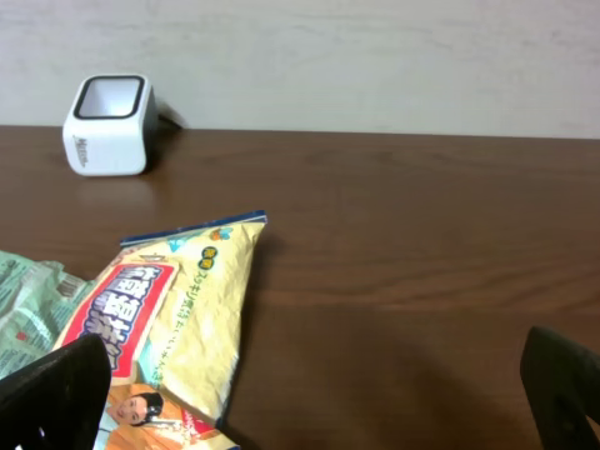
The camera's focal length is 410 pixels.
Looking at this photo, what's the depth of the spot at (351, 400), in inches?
9.8 inches.

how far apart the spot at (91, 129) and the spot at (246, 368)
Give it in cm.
roughly 32.9 centimeters

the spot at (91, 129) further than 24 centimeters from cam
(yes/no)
yes

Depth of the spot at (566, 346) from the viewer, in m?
The camera is 0.080 meters from the spot at (566, 346).

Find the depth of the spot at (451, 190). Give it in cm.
45.3 centimeters.

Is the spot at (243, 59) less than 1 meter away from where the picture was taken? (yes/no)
yes

